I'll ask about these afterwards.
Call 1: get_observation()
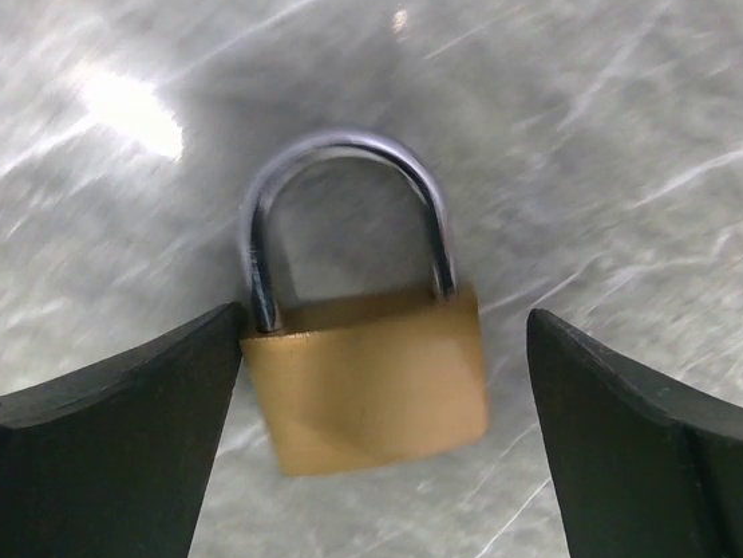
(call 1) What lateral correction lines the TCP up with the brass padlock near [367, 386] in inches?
left by 0.2in
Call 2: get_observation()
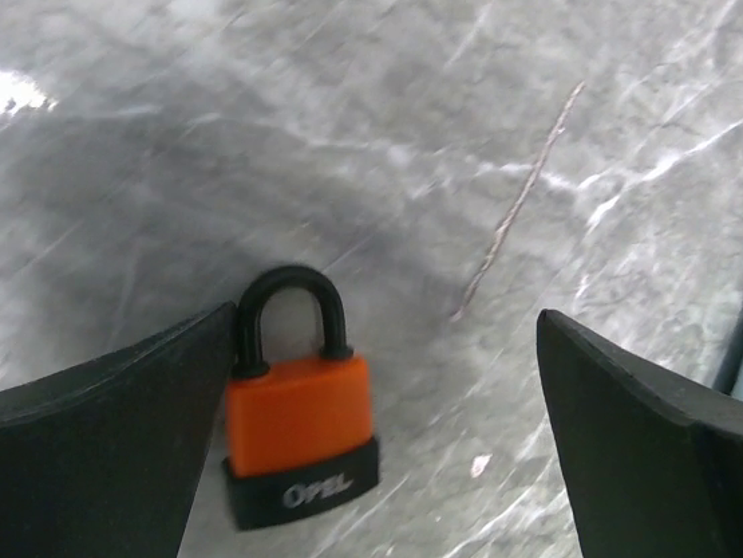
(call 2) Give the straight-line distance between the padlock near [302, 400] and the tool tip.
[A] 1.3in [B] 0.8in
A
